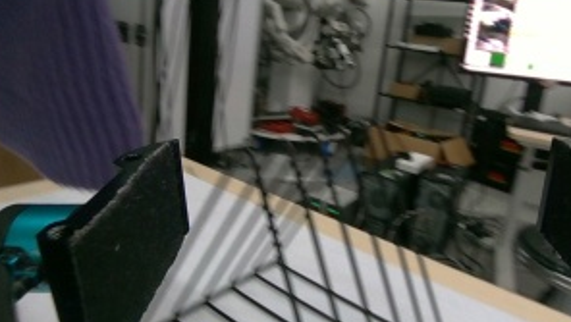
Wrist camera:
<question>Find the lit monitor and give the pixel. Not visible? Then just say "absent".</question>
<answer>(566, 20)</answer>
